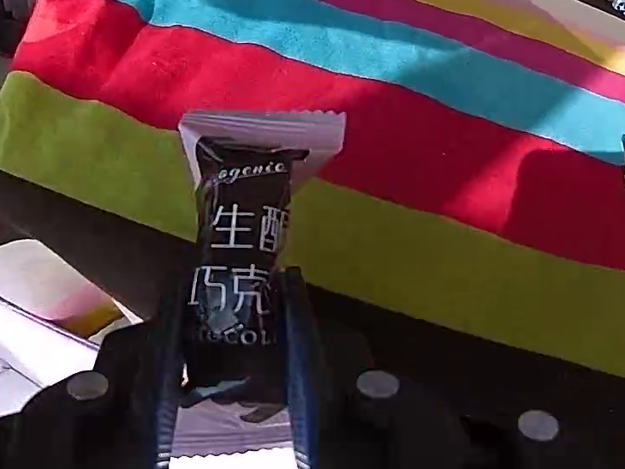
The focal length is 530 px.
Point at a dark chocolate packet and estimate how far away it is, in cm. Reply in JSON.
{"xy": [235, 348], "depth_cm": 10.1}
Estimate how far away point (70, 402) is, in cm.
7.3
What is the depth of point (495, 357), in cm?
12.8
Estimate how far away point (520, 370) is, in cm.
12.4
